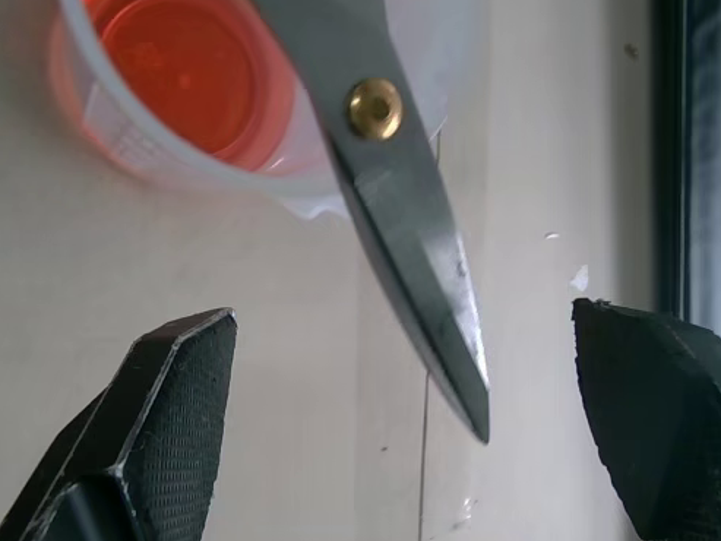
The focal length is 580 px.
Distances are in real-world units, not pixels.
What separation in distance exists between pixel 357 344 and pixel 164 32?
0.379 ft

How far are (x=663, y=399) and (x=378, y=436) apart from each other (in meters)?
0.149

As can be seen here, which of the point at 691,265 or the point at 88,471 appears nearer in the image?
the point at 88,471

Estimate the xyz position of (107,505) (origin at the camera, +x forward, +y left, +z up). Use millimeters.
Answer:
(59, 27, -25)

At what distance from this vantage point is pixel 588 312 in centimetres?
9.8

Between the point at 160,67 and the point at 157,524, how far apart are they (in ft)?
0.437

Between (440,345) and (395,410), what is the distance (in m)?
0.126

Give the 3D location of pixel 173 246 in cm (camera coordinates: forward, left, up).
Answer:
(16.8, 5.5, 0.7)

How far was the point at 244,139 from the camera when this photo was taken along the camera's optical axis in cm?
17.4

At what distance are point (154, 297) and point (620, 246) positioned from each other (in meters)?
0.201

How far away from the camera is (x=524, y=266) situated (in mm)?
238

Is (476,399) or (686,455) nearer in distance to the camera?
(686,455)

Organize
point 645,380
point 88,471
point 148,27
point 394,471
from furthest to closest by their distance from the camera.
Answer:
point 394,471 → point 148,27 → point 645,380 → point 88,471

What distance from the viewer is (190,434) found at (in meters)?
0.077

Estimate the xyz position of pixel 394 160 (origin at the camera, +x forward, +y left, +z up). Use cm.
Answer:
(8.9, -0.5, 1.7)

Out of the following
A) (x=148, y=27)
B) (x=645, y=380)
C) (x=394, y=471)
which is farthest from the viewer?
(x=394, y=471)

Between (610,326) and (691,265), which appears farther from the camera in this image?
(691,265)

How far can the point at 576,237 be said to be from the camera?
25.0 centimetres

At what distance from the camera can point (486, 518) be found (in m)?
0.237

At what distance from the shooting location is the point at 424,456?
22.3 centimetres

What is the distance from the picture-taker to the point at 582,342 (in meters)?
0.099

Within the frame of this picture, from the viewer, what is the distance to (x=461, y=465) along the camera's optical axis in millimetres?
231

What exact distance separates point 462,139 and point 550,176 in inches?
1.89
